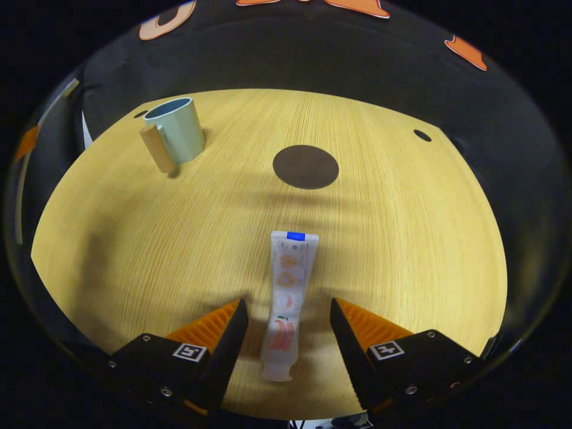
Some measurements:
Given the wooden table at x=141, y=250 and the dark round coaster at x=306, y=167, return the one farther from the camera. Answer in JSON.
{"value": "dark round coaster"}
From the cup at x=173, y=132, how far is the dark round coaster at x=306, y=167, in centimeters? A rough figure will do. Answer in JSON.
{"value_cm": 18}
What is the Euclidean distance between the surface at x=199, y=200 and the wooden table at x=141, y=250, in centimeters? A rough figure will do. Answer in JSON.
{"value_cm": 10}
How far does the camera sit from the cup at x=173, y=132, in centimeters? A rough figure will do. Answer in JSON.
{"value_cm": 19}
how about the surface at x=327, y=332, is it farther than 10 centimetres from the camera
Answer in JSON.
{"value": true}
Is the surface at x=219, y=138 nearer to the point the photo was taken from than the surface at x=181, y=96? Answer in JSON.
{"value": true}
Please tell me the depth of the surface at x=325, y=253 as seen from the camera. Give it in centimeters. A rough figure will do. Answer in JSON.
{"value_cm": 18}
